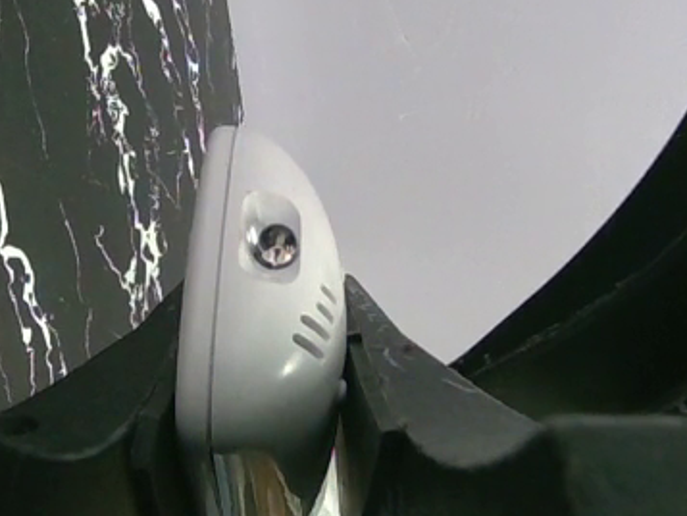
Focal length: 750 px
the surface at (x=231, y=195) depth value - 9.0 centimetres
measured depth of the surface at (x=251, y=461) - 8.4 centimetres
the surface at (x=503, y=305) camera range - 77.0 centimetres
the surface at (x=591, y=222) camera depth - 72.9 centimetres
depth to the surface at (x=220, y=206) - 8.9 centimetres
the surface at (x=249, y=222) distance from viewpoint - 8.9 centimetres
